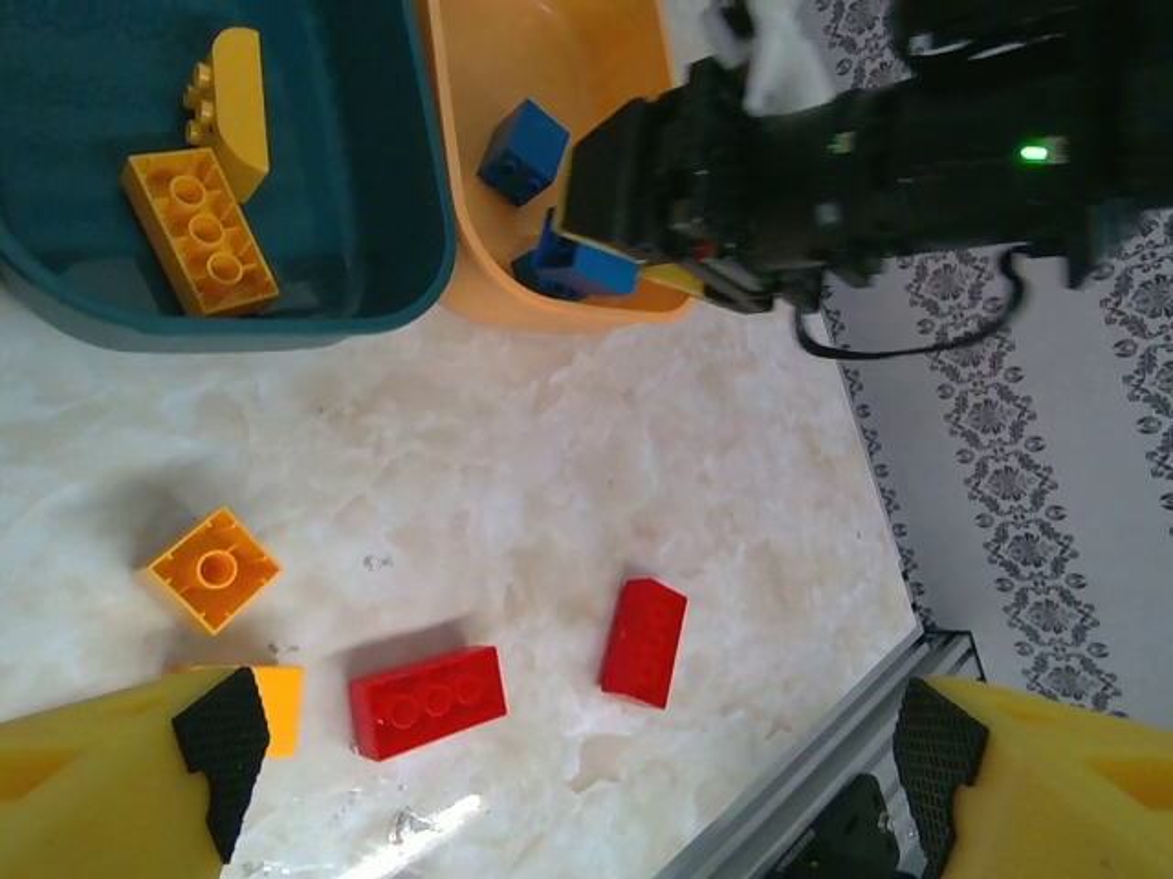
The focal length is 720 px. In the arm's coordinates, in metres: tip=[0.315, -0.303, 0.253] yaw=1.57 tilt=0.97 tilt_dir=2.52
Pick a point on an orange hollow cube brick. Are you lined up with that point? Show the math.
Orange hollow cube brick: at (213, 572)
Where the gripper would land if it went straight down: (171, 671)
Offset right in the picture ≈ 0.001 m
Offset up in the picture ≈ 0.034 m
Picture right, in the arm's axes = (cos(yaw), sin(yaw)) = (cos(1.57), sin(1.57)) = (0.001, 1.000)
Picture up, in the arm's axes = (-sin(yaw), cos(yaw)) = (-1.000, 0.001)
Move = offset right × picture right + offset up × picture up = 0.001 × (0.001, 1.000) + 0.034 × (-1.000, 0.001) = (-0.034, 0.001) m
New position = tip + move = (0.315, -0.303) + (-0.034, 0.001) = (0.281, -0.302) m
Length of the move = √((-0.034)² + 0.001²) = 0.034 m
Lined up (within 0.02 m)? 0.034 ≥ 0.02, so no
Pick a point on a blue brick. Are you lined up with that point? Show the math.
Blue brick: at (526, 145)
Where the gripper would land if it went straight down: (171, 671)
Offset right in the picture ≈ 0.123 m
Offset up in the picture ≈ 0.267 m
Picture right, in the arm's axes = (cos(yaw), sin(yaw)) = (cos(1.57), sin(1.57)) = (0.001, 1.000)
Picture up, in the arm's axes = (-sin(yaw), cos(yaw)) = (-1.000, 0.001)
Move = offset right × picture right + offset up × picture up = 0.123 × (0.001, 1.000) + 0.267 × (-1.000, 0.001) = (-0.267, 0.123) m
New position = tip + move = (0.315, -0.303) + (-0.267, 0.123) = (0.048, -0.180) m
Length of the move = √((-0.267)² + 0.123²) = 0.294 m
Lined up (within 0.02 m)? 0.294 ≥ 0.02, so no
